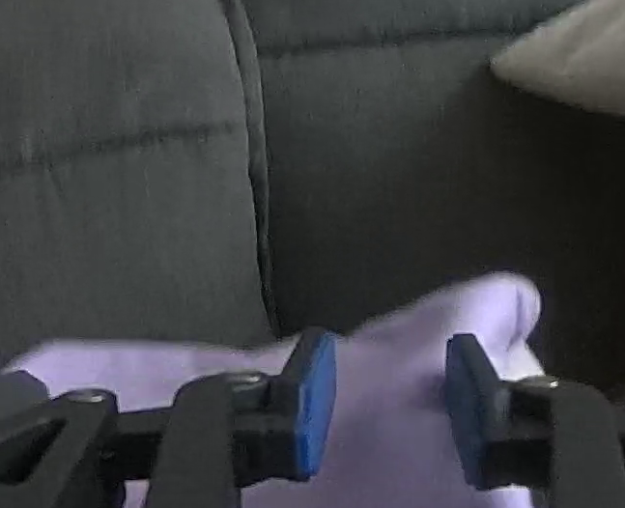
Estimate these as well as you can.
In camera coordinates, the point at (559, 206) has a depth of 19.0 in.
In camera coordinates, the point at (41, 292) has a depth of 15.1 in.
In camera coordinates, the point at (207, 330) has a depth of 16.4 in.
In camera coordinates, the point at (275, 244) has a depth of 18.3 in.
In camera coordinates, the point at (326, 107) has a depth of 18.9 in.
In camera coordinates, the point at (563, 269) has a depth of 18.9 in.
